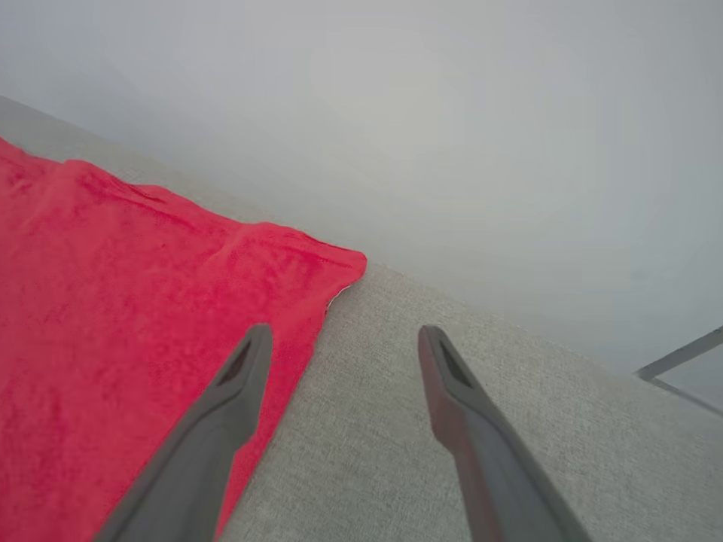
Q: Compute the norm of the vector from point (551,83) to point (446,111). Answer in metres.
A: 0.087 m
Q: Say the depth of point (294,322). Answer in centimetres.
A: 25.2 cm
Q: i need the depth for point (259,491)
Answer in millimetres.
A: 190 mm
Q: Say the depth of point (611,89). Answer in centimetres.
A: 28.4 cm
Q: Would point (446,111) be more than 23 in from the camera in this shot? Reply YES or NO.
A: NO
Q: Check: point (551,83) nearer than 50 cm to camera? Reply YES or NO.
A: YES
